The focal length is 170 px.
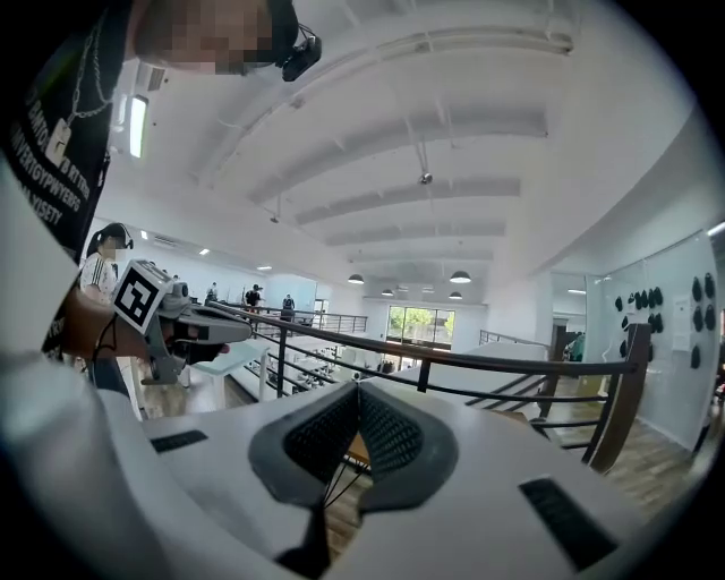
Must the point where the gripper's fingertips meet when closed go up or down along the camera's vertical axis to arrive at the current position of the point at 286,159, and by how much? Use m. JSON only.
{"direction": "up", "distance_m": 2.404}

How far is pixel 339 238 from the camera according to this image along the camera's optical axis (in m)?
5.529

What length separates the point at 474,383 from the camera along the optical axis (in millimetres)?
1857

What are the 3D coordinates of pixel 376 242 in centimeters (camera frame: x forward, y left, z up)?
(529.4, -44.5, 163.7)

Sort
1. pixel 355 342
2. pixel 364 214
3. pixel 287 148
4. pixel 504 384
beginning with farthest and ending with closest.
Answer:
pixel 364 214, pixel 287 148, pixel 504 384, pixel 355 342

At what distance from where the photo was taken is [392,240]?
16.139 feet

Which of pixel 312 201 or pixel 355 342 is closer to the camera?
pixel 355 342

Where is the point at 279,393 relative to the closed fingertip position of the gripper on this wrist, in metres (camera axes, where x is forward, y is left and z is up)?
(1.469, 0.885, -1.009)

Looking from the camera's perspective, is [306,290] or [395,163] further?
[306,290]

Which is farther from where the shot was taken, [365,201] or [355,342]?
[365,201]

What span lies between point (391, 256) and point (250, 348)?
17.902 ft

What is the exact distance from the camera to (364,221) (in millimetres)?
4572

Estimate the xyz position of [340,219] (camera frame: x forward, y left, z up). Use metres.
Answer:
(4.512, 0.620, 2.097)

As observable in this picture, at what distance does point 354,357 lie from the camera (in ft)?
27.365

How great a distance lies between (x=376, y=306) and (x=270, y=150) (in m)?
5.766

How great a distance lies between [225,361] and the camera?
94.5 centimetres

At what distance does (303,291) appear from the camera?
564.7cm

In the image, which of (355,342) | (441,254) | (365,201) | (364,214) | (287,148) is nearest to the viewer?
(355,342)

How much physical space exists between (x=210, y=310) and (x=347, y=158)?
117.24 inches

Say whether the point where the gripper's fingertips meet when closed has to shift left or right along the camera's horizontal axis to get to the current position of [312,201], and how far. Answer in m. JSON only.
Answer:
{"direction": "left", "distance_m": 1.235}

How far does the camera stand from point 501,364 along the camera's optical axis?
0.775 m

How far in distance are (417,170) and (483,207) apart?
179.8cm

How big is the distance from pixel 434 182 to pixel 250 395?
14.581 feet

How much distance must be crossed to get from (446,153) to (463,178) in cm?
69.7

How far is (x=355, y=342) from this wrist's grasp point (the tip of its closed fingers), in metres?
1.166

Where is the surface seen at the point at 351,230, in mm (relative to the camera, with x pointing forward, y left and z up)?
(5154, 342, 2002)

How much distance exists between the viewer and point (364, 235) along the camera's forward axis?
520.0 centimetres
